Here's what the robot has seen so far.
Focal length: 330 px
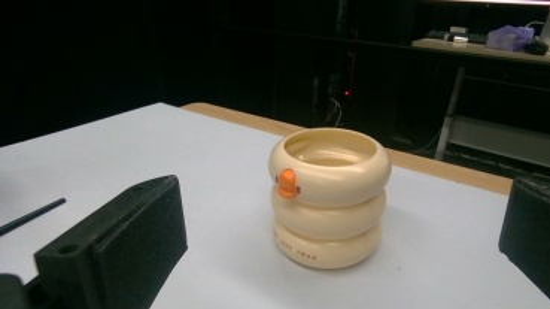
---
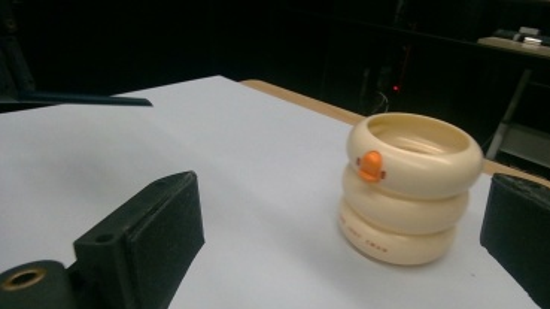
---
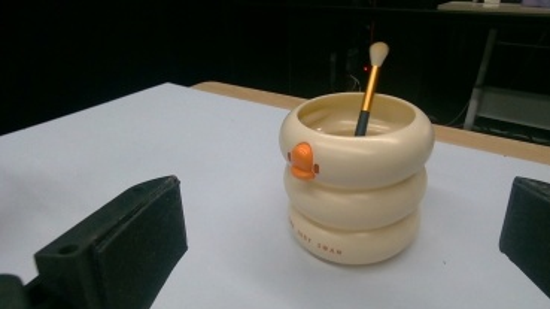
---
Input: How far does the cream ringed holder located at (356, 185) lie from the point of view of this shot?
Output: 18.9 cm
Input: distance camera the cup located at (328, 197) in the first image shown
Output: 23.9 cm
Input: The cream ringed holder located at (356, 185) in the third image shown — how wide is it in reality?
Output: 9.6 cm
